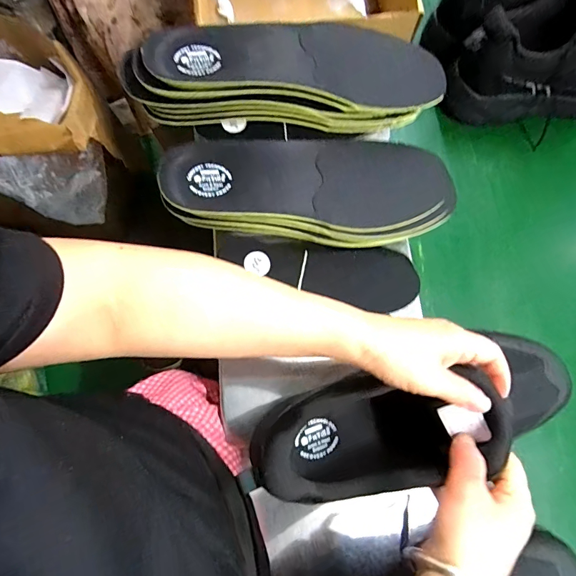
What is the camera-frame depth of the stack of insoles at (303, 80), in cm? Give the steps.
Opposite edges: (120, 66), (446, 84)
Actual span across the line of sight ≈ 33.3 cm
Apparent span = sqrt((446 - 120)^2 + (84 - 66)^2) = 326 px
Focal length ≈ 400 px
Depth = focal length * actual span / apparent span = 400 * 33.3 / 326 = 40.9 cm
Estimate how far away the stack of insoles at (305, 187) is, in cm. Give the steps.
Opposite edges: (161, 193), (456, 193)
Actual span across the line of sight ≈ 30.1 cm
Apparent span = 456 - 161 = 295 px
Depth = focal length * actual span / apparent span = 400 * 30.1 / 295 = 40.8 cm
